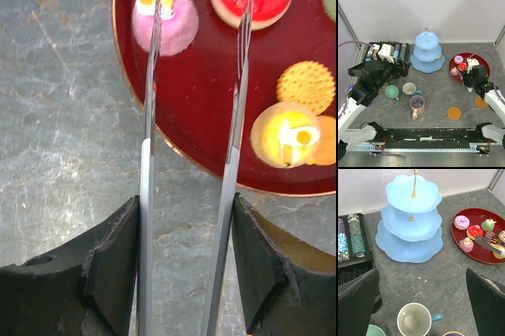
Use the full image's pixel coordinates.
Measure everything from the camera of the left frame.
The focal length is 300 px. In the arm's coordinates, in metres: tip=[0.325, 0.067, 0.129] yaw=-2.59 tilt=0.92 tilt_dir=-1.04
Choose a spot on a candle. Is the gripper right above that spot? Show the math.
Candle: at (164, 24)
Going straight down, the gripper lands at: (185, 191)
Error right in the picture ≈ -0.016 m
Error up in the picture ≈ 0.132 m
Picture right, in the arm's axes = (cos(yaw), sin(yaw)) = (cos(-2.59), sin(-2.59)) = (-0.852, -0.524)
Picture up, in the arm's axes = (-sin(yaw), cos(yaw)) = (0.524, -0.852)
Move = error right × picture right + error up × picture up = -0.016 × (-0.852, -0.524) + 0.132 × (0.524, -0.852) = (0.083, -0.104) m
Goal = tip + move = (0.325, 0.067) + (0.083, -0.104) = (0.408, -0.037) m
Length of the move = √(0.083² + (-0.104)²) = 0.133 m
Lined up (within 0.02 m)? 0.133 ≥ 0.02, so no
